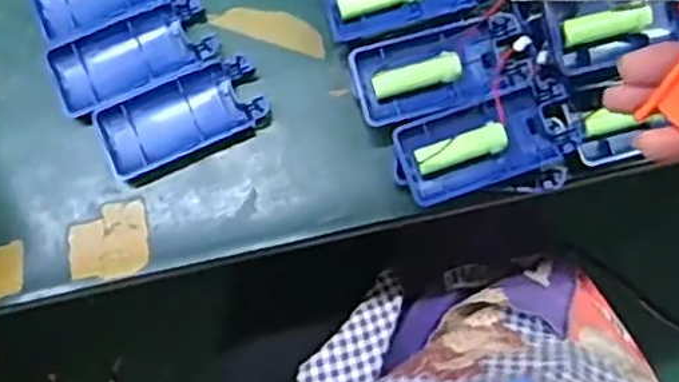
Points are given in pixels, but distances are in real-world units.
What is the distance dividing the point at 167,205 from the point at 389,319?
0.629 feet

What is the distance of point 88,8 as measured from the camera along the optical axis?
1.535ft

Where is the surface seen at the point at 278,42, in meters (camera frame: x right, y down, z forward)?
(-0.035, -0.087, 0.470)

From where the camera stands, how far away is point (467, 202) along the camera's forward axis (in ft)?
1.454

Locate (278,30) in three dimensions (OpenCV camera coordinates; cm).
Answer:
(-3.6, -9.4, 47.1)

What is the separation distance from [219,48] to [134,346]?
776 mm

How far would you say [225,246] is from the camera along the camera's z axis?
17.71 inches

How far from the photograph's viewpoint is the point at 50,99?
1.504 feet

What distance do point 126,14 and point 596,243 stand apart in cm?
53.7

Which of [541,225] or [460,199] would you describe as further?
[541,225]

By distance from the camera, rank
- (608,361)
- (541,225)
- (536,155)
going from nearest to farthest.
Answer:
(536,155) → (608,361) → (541,225)

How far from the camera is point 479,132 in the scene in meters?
0.428

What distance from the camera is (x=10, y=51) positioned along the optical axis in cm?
46.6

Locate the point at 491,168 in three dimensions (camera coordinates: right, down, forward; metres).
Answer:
(0.081, -0.012, 0.434)

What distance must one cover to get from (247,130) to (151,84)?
60 millimetres

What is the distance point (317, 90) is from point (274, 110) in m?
0.027

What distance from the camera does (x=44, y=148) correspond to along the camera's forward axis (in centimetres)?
46.0

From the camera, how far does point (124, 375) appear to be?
1.133 metres

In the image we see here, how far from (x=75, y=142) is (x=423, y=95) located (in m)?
0.198

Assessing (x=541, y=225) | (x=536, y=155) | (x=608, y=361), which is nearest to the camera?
(x=536, y=155)

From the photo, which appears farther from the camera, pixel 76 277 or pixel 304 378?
pixel 304 378

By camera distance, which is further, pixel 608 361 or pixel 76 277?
pixel 608 361

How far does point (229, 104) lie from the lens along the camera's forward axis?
460 mm
